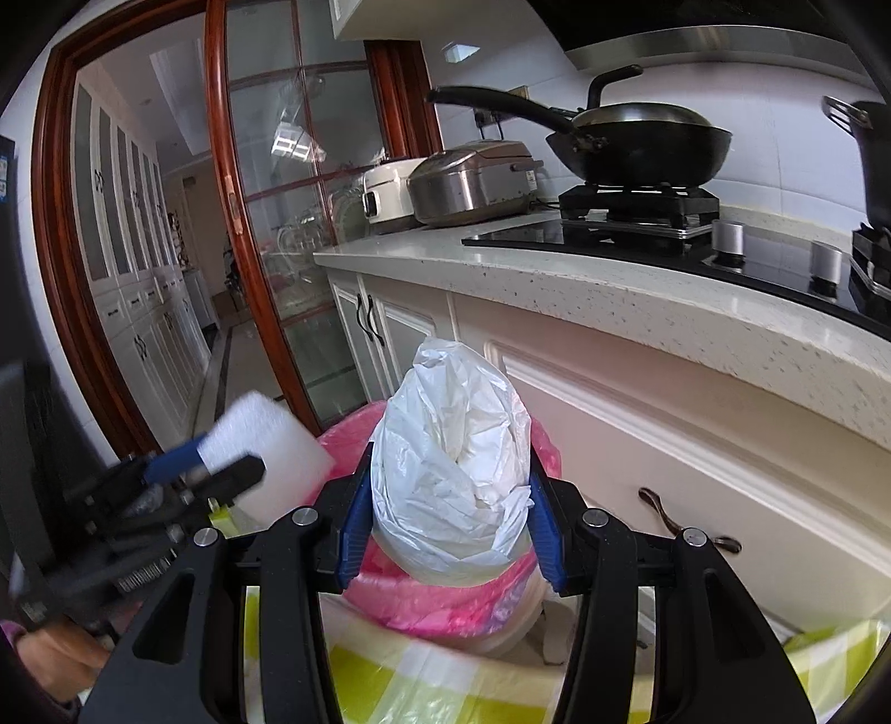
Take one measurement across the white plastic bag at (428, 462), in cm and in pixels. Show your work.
Real size ≈ 4.7 cm
Edge pixels: (372, 463), (529, 461)
Size in pixels = √((529 − 372)² + (463 − 461)²) = 157 px
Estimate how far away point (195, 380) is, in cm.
216.7
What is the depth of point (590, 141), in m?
0.329
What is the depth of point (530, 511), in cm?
9.6
